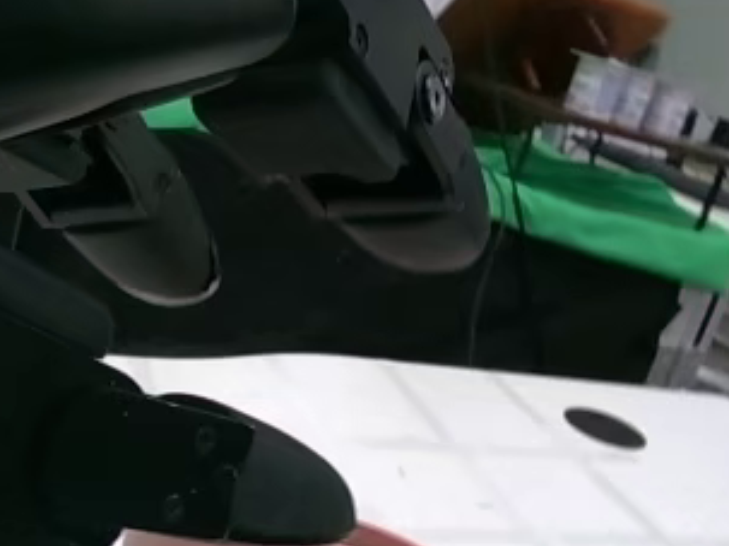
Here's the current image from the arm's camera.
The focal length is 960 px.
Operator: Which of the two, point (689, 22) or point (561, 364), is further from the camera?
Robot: point (689, 22)
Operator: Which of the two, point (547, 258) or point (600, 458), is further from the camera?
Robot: point (547, 258)
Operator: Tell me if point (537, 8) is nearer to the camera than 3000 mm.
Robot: yes
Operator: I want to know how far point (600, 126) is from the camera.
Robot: 1047 mm
